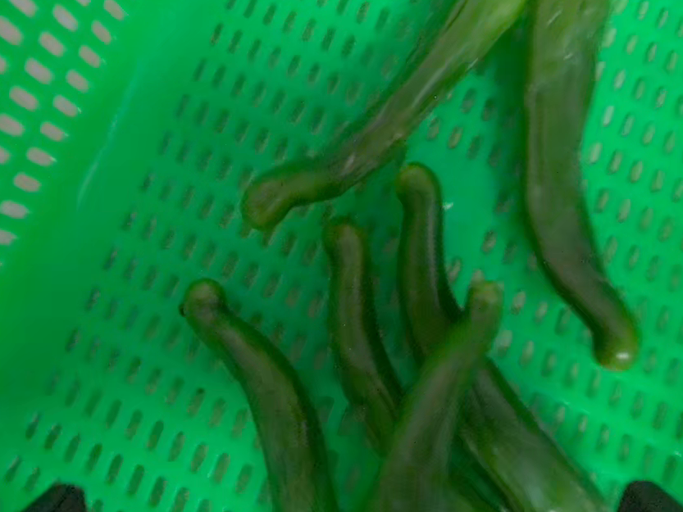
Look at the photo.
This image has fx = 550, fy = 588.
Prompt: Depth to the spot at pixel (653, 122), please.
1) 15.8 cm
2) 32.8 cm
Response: 1

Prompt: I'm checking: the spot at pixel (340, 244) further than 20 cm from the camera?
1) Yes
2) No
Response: 2

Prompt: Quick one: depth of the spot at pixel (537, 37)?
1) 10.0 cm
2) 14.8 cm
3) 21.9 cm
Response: 2

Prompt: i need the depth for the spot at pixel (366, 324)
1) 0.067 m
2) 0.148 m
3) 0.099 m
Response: 2

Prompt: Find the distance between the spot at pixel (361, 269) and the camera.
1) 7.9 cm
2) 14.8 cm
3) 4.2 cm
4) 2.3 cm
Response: 2

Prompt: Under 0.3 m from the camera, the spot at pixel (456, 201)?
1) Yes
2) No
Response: 1

